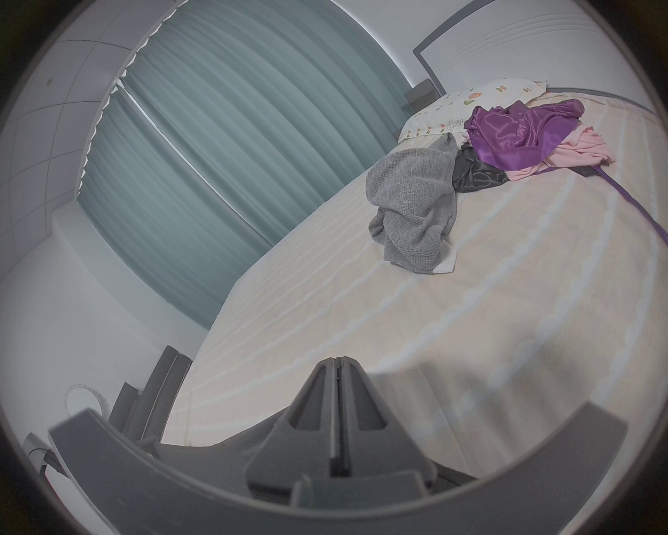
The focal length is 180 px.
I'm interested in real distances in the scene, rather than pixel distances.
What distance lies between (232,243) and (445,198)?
174.3cm

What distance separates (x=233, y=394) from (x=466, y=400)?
43.9cm

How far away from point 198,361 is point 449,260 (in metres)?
1.027

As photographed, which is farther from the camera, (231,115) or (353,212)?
(231,115)

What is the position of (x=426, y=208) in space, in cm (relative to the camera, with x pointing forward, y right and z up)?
(22.2, 12.6, 8.0)

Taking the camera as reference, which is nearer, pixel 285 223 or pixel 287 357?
pixel 287 357

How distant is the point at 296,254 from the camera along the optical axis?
2.331 feet

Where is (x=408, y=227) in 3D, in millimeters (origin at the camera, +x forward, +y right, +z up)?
(219, 97, 51)

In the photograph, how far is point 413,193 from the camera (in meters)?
0.225

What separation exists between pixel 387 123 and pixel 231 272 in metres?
2.001

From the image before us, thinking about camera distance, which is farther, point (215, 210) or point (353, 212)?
point (215, 210)

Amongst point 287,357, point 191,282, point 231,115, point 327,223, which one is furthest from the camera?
point 191,282

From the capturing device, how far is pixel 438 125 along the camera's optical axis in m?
0.543

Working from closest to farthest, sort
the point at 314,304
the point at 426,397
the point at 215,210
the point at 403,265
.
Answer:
the point at 426,397, the point at 403,265, the point at 314,304, the point at 215,210

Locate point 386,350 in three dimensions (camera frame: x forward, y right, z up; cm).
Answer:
(19.0, 6.0, -9.4)

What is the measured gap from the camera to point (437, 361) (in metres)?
0.144

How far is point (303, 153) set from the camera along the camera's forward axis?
1210 millimetres

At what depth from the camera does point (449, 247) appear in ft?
0.710

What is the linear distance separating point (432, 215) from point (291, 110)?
1.420 meters

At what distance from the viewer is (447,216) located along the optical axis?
0.800 ft

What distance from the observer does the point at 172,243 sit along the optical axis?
1514mm

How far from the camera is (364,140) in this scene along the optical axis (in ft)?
3.942

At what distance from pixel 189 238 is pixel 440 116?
2.140m
